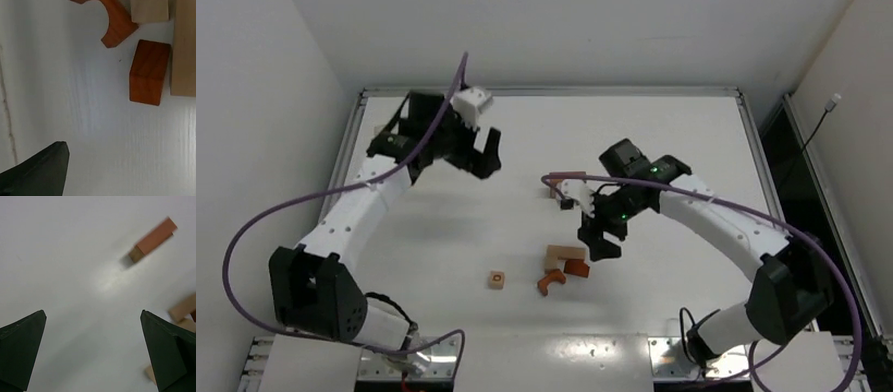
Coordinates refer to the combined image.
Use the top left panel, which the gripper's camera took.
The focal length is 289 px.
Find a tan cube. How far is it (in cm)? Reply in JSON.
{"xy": [149, 1], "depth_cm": 22.7}
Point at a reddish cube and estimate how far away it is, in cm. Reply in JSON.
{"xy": [150, 71], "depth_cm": 24.4}
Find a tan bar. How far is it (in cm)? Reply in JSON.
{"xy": [191, 41], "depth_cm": 24.3}
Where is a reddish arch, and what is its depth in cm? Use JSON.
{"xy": [115, 12], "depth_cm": 23.3}
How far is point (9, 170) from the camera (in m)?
0.104
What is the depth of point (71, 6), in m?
0.263
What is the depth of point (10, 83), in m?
0.289
